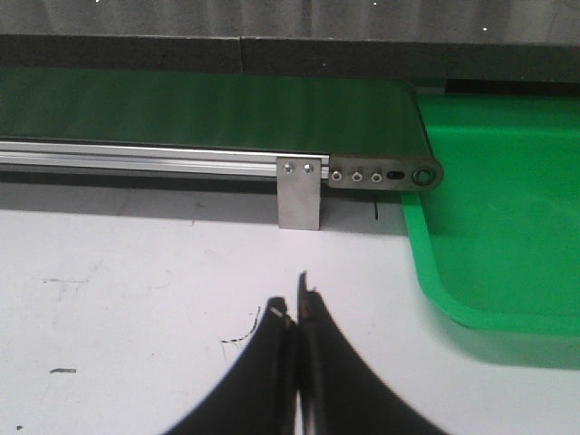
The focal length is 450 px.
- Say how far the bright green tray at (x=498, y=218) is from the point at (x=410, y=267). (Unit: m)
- 0.099 m
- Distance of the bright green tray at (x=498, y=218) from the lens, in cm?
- 37.0 cm
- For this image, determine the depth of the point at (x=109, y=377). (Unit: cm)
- 26.2 cm
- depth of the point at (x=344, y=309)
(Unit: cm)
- 30.0 cm
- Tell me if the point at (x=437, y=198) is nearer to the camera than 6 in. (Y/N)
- N
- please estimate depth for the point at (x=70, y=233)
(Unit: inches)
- 14.4 in
